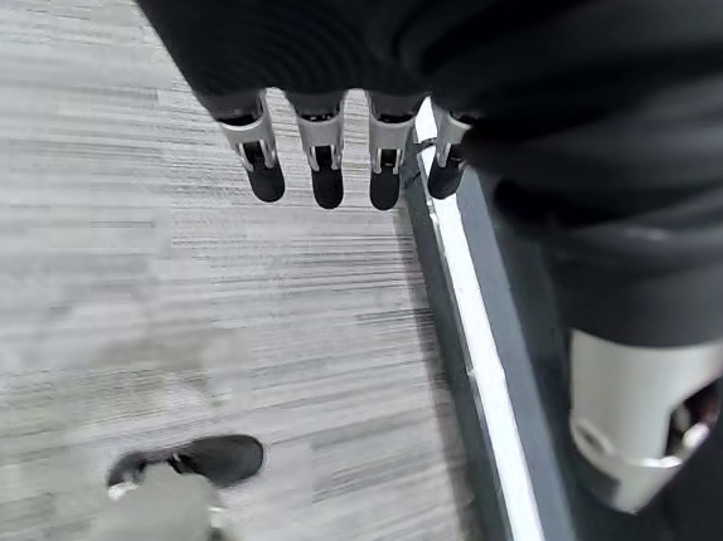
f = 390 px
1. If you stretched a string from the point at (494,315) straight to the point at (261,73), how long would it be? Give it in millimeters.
Approx. 598 millimeters.
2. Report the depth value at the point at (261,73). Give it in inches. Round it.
Approx. 3 inches.
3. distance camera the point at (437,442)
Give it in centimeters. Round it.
Approx. 69 centimeters.
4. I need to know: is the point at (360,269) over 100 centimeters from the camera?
No.
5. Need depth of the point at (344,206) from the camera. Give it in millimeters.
Approx. 772 millimeters.
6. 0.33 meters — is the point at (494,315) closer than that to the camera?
No.
